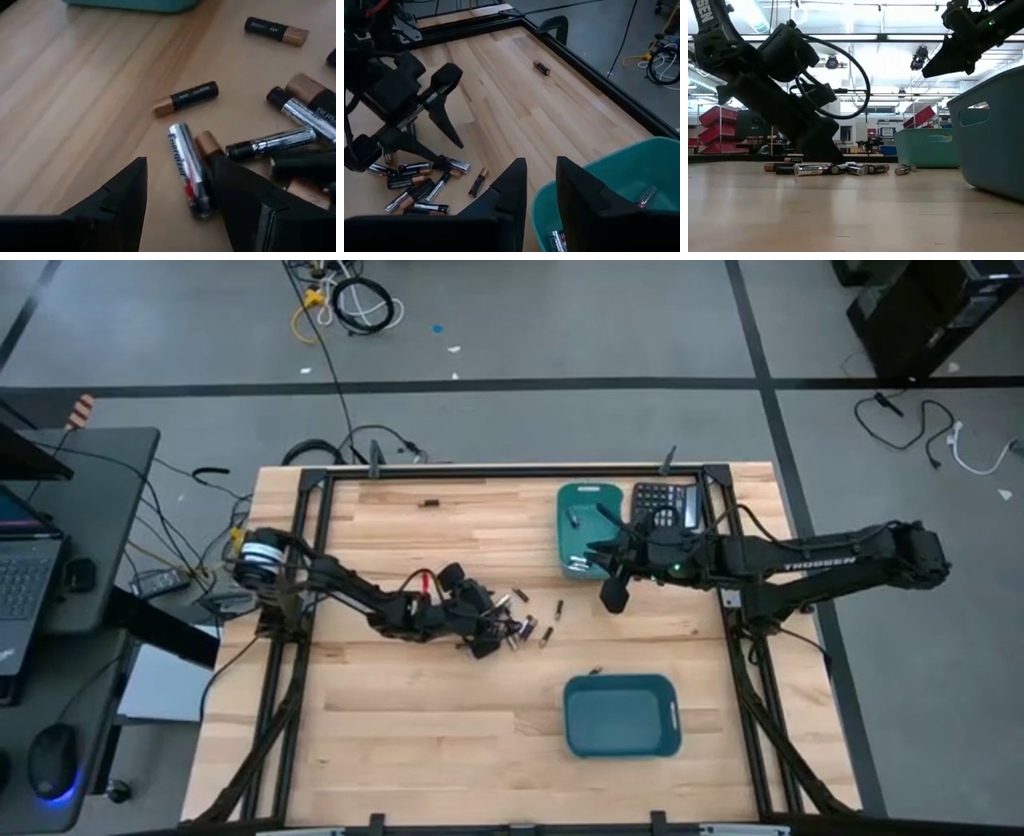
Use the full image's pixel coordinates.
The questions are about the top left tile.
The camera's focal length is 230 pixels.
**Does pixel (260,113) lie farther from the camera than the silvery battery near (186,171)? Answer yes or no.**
Yes.

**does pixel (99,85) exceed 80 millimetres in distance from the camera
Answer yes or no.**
Yes.

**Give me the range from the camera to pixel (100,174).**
About 129 millimetres.

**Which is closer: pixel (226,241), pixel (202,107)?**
Pixel (226,241).

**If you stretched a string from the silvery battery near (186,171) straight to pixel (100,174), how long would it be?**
About 51 millimetres.

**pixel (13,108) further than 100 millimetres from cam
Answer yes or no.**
Yes.

